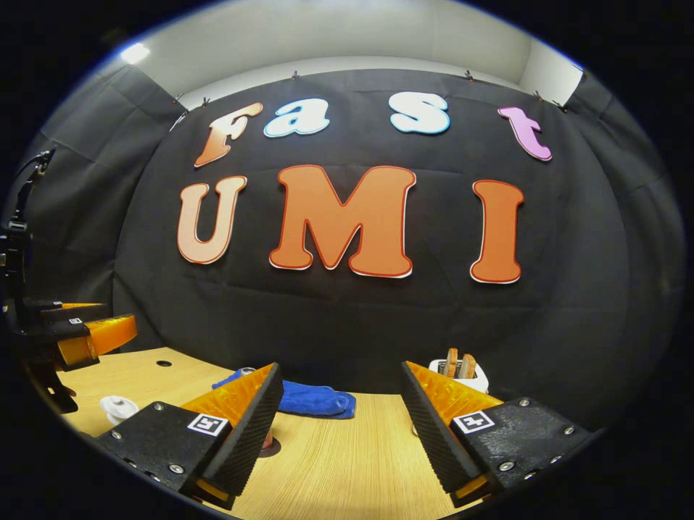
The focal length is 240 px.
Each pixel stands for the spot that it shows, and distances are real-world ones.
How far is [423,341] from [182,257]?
78.3 centimetres

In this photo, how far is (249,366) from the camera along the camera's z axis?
58.2 cm

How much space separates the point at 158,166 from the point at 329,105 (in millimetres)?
842

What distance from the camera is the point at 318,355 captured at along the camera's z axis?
1.839ft

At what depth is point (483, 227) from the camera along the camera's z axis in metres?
0.51

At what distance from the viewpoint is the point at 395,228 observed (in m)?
0.55

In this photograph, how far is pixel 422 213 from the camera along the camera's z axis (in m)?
0.55

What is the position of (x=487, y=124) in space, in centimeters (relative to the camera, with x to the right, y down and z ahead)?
(50.5, -54.6, 57.7)

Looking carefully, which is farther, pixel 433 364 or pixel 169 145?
pixel 169 145

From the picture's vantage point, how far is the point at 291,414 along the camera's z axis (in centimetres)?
40.0

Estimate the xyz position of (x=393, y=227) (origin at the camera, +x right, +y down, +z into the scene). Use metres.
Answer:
(0.113, -0.091, 0.551)

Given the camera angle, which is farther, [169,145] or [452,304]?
[169,145]

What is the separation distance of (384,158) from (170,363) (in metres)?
0.99

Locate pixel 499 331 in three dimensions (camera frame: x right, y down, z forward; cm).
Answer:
(39.7, 20.5, 48.2)

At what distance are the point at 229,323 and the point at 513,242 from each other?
0.83 meters

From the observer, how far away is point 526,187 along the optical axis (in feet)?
1.65

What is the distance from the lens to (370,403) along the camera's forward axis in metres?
0.50

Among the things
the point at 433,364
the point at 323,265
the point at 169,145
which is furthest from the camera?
the point at 169,145

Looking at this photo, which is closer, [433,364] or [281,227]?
[433,364]

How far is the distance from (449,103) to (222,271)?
1.02 metres

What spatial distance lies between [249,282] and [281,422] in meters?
0.42

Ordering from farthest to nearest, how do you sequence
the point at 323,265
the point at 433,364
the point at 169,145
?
the point at 169,145 → the point at 323,265 → the point at 433,364

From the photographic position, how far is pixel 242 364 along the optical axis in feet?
1.92
